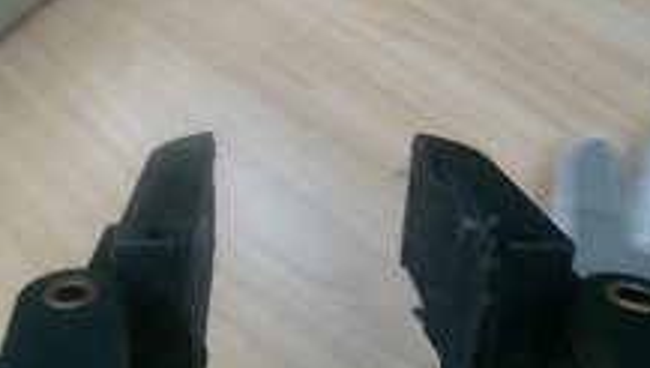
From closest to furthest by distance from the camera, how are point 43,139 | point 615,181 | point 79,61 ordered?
point 615,181 < point 43,139 < point 79,61

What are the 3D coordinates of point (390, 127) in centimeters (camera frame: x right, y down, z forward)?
(2.7, -2.4, 27.9)

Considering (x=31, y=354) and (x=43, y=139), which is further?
(x=43, y=139)

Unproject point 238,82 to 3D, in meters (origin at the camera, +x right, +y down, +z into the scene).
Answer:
(-0.039, -0.046, 0.287)

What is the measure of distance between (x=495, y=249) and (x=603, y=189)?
182mm

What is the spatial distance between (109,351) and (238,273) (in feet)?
0.605

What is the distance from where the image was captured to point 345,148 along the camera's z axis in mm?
273

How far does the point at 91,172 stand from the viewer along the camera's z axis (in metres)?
0.261

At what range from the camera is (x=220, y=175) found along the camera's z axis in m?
0.263

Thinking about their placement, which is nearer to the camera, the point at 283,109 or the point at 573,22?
the point at 283,109

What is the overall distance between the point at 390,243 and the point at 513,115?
8.2 cm

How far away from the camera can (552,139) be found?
280 mm

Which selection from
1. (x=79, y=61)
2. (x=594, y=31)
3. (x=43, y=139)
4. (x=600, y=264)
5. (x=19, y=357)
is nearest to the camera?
(x=19, y=357)

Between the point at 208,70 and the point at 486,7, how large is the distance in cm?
13.5

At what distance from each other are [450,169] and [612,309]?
3.0 centimetres

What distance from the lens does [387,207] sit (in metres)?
0.260

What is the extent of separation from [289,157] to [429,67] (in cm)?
7.9

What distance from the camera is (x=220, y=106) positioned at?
280 mm

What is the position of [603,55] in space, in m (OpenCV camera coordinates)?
(0.123, -0.058, 0.304)

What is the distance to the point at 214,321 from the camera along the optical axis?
23.3 cm

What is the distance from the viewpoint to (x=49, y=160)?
26.3 cm

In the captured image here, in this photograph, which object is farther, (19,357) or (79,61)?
(79,61)

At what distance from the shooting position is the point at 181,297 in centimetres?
7.4
